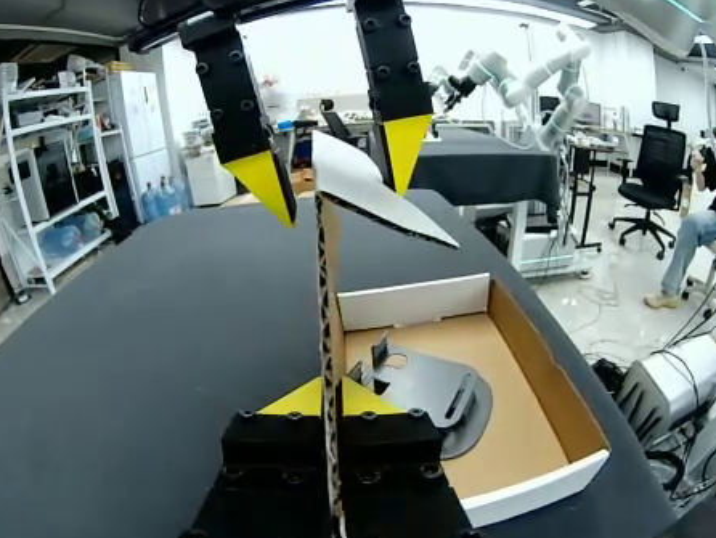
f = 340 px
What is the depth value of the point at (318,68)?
The photo places the point at (318,68) at a depth of 419.5 centimetres.

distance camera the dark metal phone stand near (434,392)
Measured from the camera, the dark metal phone stand near (434,392) is 20.7 centimetres away.

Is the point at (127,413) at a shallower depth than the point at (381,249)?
Yep

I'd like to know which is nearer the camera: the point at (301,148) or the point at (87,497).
For the point at (301,148) versus the point at (87,497), closer to the camera is the point at (87,497).

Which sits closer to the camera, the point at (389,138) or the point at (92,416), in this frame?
Checking the point at (389,138) against the point at (92,416), the one with less depth is the point at (389,138).

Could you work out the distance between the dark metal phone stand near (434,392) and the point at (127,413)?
The distance separating the dark metal phone stand near (434,392) and the point at (127,413) is roughly 23.3 centimetres.

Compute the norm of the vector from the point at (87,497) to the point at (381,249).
The vector from the point at (87,497) to the point at (381,249) has a length of 42.1 centimetres.

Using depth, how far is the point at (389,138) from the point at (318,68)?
The distance of the point at (389,138) from the point at (318,68) is about 497.0 centimetres.

